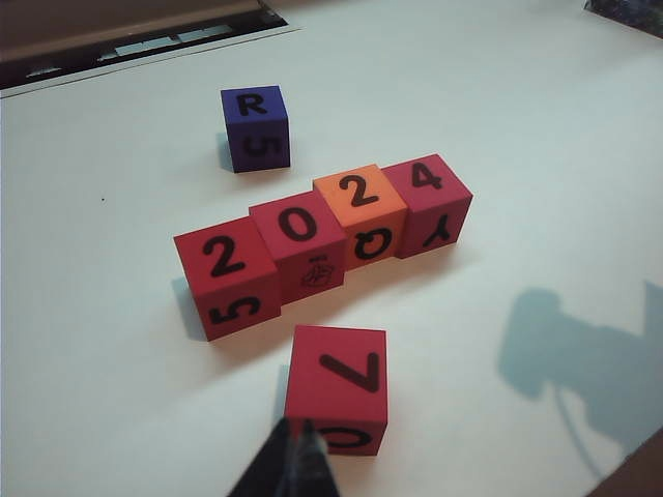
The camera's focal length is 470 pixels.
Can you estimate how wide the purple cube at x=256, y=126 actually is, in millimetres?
The width of the purple cube at x=256, y=126 is 50mm.
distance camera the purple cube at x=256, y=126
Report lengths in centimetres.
The purple cube at x=256, y=126 is at a depth of 38.1cm.
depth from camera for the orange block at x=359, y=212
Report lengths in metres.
Measured from the camera, the orange block at x=359, y=212 is 0.314m away.
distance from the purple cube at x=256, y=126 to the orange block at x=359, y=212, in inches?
The segment joining the purple cube at x=256, y=126 and the orange block at x=359, y=212 has a length of 5.1in.
